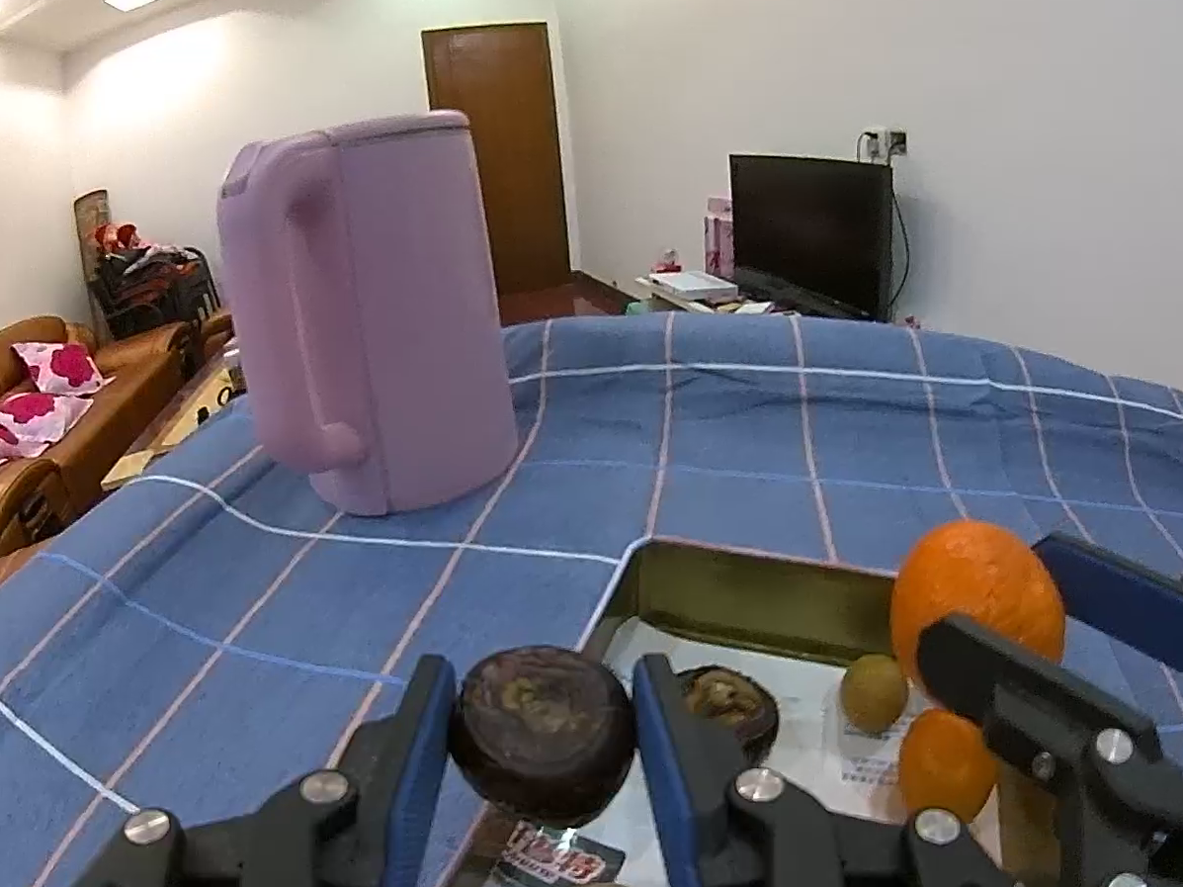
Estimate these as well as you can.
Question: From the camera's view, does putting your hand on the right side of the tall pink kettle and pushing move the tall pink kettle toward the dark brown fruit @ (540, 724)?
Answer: no

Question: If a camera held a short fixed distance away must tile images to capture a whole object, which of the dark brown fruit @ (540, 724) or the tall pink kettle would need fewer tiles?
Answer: the dark brown fruit

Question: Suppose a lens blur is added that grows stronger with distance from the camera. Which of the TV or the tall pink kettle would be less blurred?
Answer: the tall pink kettle

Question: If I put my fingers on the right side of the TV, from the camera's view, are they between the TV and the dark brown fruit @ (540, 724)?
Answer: no

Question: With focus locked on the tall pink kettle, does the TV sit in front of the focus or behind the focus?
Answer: behind the focus

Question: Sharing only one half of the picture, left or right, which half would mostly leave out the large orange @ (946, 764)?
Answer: left

